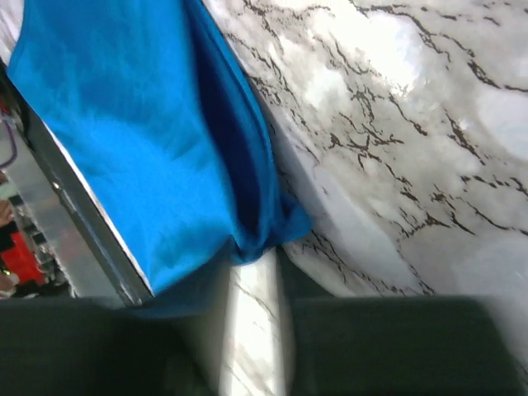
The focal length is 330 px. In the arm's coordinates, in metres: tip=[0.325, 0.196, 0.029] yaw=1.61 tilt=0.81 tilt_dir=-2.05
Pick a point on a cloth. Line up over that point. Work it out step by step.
Cloth: at (136, 82)
Going straight down, the gripper lands at: (255, 240)
Error right in the picture ≈ -0.103 m
Error up in the picture ≈ 0.059 m
Picture right, in the arm's axes = (cos(yaw), sin(yaw)) = (cos(1.61), sin(1.61)) = (-0.039, 0.999)
Picture up, in the arm's axes = (-sin(yaw), cos(yaw)) = (-0.999, -0.039)
Move = error right × picture right + error up × picture up = -0.103 × (-0.039, 0.999) + 0.059 × (-0.999, -0.039) = (-0.055, -0.105) m
Target = tip + move = (0.325, 0.196) + (-0.055, -0.105) = (0.270, 0.091) m
Distance to move = √((-0.055)² + (-0.105)²) = 0.119 m
Already lined up (within 0.02 m)? 0.119 ≥ 0.02, so no
